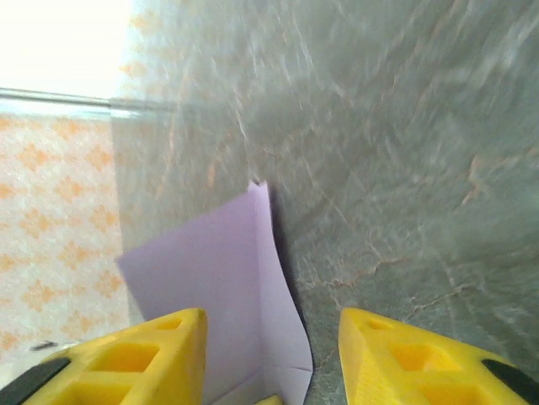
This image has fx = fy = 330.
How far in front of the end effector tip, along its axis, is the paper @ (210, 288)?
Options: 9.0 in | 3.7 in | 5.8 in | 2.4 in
2.4 in
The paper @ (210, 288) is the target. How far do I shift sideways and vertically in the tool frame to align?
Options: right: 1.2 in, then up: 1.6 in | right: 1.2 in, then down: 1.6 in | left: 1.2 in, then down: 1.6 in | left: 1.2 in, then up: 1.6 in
left: 1.2 in, then down: 1.6 in
